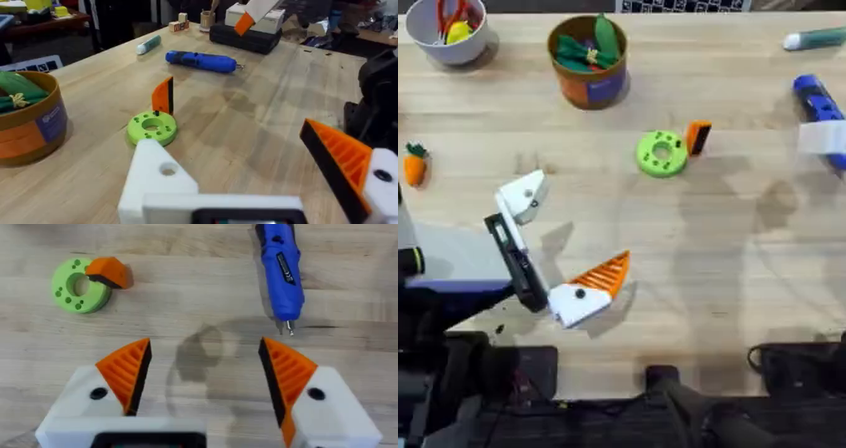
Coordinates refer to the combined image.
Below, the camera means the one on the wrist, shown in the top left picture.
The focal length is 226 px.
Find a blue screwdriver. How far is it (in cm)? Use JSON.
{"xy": [200, 60], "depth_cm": 63.1}
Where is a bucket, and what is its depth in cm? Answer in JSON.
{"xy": [28, 124], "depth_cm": 31.6}
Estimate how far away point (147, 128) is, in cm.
42.7
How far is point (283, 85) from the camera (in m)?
0.60
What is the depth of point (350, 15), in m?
1.57
